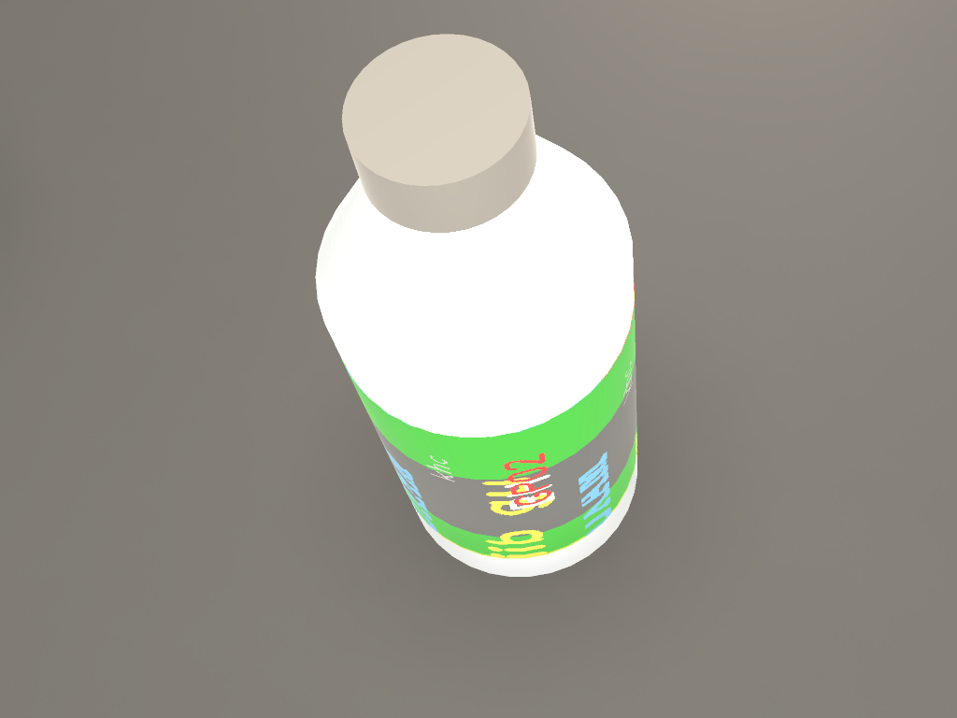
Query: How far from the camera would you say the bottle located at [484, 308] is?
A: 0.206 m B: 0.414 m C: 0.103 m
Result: A
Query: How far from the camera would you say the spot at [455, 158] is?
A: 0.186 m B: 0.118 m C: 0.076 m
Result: A
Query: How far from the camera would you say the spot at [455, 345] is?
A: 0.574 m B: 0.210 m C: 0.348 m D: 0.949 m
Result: B
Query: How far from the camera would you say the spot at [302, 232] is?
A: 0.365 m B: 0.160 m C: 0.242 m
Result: A
